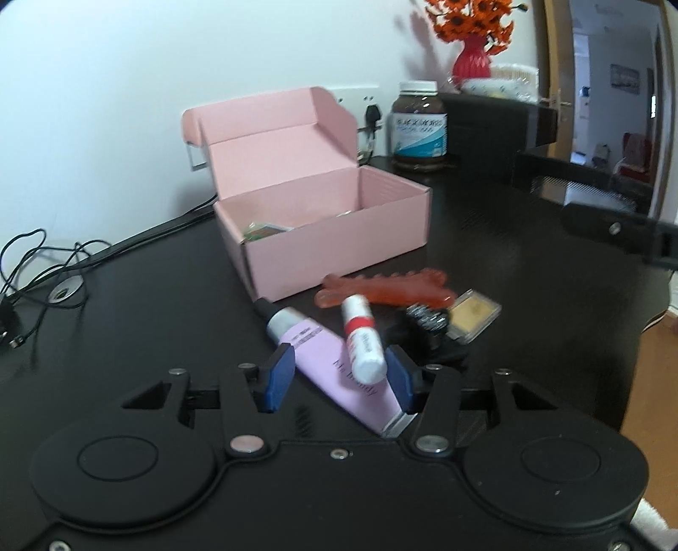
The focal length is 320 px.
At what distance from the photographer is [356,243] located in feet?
0.839

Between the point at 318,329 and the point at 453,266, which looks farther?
the point at 453,266

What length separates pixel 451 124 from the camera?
53.1cm

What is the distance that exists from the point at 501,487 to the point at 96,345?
11.54 inches

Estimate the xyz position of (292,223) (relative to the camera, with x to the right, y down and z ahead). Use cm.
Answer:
(-5.2, -5.9, 34.5)

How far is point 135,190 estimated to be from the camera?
1.309 feet

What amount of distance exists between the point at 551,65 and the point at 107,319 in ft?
5.663

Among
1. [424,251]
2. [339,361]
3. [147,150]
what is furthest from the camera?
[147,150]

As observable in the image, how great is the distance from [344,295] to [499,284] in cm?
13.3

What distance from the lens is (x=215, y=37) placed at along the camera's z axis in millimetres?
371

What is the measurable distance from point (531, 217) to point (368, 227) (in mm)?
253

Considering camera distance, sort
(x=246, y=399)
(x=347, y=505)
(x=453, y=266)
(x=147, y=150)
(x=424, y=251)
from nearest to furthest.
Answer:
(x=347, y=505) → (x=246, y=399) → (x=453, y=266) → (x=424, y=251) → (x=147, y=150)

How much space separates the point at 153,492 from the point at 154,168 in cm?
49.0

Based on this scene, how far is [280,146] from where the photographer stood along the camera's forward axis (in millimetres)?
360

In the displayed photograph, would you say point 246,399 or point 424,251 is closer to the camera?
point 246,399

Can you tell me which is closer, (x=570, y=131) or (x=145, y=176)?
(x=145, y=176)

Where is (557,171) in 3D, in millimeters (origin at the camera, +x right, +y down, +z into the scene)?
(383, -186, 437)

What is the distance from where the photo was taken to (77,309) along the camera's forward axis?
0.840 ft

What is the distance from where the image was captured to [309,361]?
0.576 feet

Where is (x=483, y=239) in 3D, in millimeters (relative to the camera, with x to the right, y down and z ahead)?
(153, -40, 313)

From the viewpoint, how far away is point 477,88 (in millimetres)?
497

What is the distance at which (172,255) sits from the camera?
0.337 m
